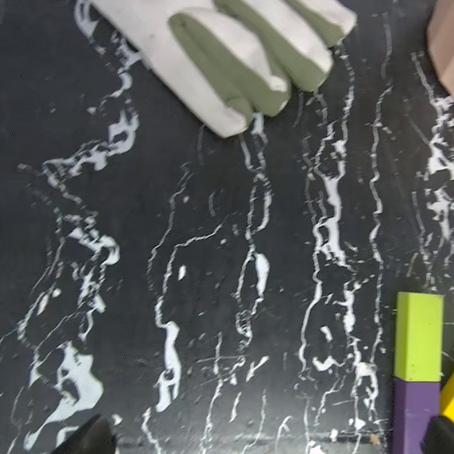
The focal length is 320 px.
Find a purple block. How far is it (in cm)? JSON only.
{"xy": [414, 393], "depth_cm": 23.2}
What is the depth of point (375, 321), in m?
0.24
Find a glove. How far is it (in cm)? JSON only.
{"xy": [199, 24], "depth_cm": 21.5}
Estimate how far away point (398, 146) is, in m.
0.26
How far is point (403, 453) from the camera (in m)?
0.23
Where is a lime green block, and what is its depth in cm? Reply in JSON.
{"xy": [418, 344], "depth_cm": 23.5}
